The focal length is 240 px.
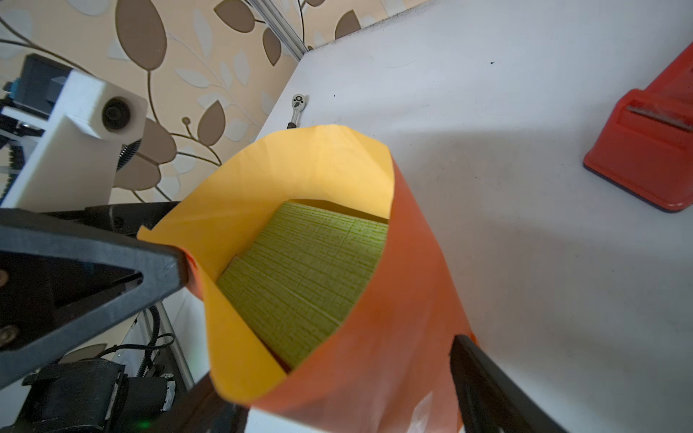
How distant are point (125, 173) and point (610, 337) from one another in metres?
0.776

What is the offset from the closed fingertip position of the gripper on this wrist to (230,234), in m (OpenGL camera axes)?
(-0.083, 0.036, -0.069)

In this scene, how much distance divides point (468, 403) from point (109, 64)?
29.16 inches

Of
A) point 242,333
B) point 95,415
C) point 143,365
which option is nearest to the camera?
point 242,333

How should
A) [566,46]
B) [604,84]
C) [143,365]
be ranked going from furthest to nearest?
[143,365], [566,46], [604,84]

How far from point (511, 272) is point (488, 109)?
0.563 feet

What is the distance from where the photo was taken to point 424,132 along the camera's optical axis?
1.024 feet

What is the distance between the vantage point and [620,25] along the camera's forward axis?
0.749 feet

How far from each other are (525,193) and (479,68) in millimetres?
179

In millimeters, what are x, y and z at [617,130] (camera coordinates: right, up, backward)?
(167, 48, -153)

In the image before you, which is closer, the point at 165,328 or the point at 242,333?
the point at 242,333

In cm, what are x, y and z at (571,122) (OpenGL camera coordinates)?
(19.5, 7.4, -21.7)

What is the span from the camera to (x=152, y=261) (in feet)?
0.344

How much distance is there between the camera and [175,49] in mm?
550

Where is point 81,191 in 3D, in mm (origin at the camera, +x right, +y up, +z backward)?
(-172, 11, -152)

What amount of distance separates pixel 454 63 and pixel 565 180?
0.218 m

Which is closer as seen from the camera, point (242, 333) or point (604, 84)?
point (242, 333)

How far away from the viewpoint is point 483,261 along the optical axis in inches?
8.35

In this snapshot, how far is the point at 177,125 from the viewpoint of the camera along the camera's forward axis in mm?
577

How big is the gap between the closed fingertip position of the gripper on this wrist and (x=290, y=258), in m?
0.062

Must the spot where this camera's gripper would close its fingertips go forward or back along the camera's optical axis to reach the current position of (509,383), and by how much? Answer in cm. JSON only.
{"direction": "back", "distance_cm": 2.7}

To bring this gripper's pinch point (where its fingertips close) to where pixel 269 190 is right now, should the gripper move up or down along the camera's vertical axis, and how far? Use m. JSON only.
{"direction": "up", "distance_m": 0.064}

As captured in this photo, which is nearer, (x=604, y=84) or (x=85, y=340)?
(x=85, y=340)

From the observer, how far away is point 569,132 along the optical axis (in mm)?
215

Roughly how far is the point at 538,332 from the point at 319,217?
0.569 ft

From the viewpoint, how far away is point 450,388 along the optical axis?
121mm

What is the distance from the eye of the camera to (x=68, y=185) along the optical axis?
0.473 feet
